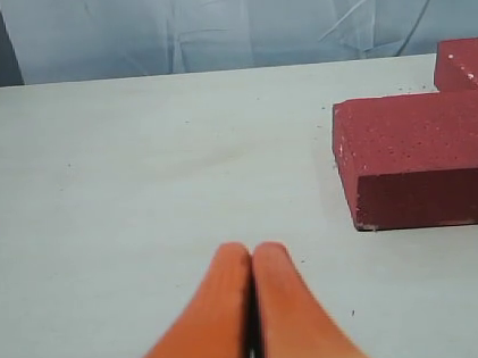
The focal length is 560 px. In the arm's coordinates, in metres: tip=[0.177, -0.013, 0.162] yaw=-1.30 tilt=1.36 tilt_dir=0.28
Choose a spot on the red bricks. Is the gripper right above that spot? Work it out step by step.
Red bricks: pixel (462, 158)
Where the gripper would land: below the picture
Offset right in the picture ≈ 0.147 m
Offset up in the picture ≈ 0.243 m
Picture right, in the arm's axes = (cos(yaw), sin(yaw)) = (cos(-1.30), sin(-1.30)) = (0.267, -0.964)
Picture up, in the arm's axes = (-sin(yaw), cos(yaw)) = (0.964, 0.267)
Move = offset right × picture right + offset up × picture up = 0.147 × (0.267, -0.964) + 0.243 × (0.964, 0.267) = (0.274, -0.077) m
New position = tip + move = (0.177, -0.013) + (0.274, -0.077) = (0.451, -0.090) m
Distance to move = √(0.274² + (-0.077)²) = 0.285 m
Lined up (within 0.02 m)? 0.285 ≥ 0.02, so no
